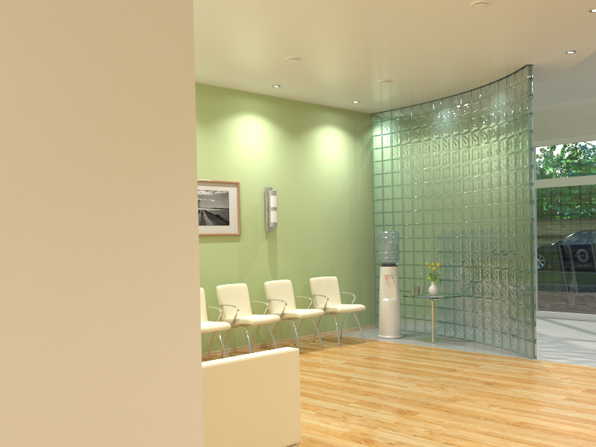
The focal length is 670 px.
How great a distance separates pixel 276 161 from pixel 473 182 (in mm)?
2641

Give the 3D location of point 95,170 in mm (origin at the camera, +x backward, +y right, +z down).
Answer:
(-2858, -856, -221)

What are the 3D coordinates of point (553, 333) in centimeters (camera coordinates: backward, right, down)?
(-937, 366, 157)

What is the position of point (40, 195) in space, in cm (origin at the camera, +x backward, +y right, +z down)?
(-270, -102, -11)

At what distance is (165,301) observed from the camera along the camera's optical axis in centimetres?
307

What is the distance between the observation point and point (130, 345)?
9.65 feet

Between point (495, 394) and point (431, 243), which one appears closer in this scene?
point (495, 394)

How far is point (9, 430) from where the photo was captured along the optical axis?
2.58 metres

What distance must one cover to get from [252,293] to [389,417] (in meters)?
3.77

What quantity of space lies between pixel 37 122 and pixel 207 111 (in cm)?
570

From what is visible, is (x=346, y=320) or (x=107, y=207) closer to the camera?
(x=107, y=207)

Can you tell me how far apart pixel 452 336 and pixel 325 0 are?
17.7 feet

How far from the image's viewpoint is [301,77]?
7.99 metres

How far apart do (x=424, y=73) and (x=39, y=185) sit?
6013 mm

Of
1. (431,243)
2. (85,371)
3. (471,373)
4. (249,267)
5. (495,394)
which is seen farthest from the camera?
(431,243)

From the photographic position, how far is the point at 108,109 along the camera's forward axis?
2912 millimetres

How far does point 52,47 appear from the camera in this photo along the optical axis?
275 centimetres

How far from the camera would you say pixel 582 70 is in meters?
8.44

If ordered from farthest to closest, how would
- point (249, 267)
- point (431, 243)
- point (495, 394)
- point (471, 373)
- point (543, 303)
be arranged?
point (543, 303) > point (431, 243) > point (249, 267) > point (471, 373) > point (495, 394)

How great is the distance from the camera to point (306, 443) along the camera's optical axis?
4623 millimetres

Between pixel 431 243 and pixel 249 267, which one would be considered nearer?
pixel 249 267

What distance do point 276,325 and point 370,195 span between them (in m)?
2.93

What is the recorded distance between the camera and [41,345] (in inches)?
105
